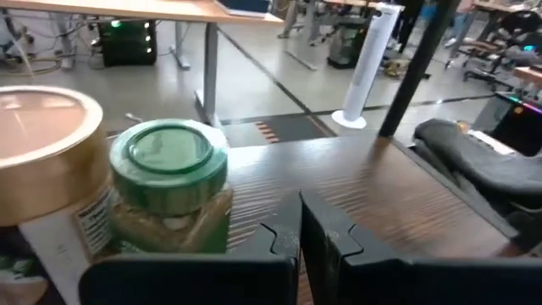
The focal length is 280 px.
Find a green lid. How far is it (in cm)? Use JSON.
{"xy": [168, 157], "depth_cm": 10.1}
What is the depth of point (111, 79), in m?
2.400
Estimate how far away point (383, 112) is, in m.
2.664
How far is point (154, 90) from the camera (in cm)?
235.1
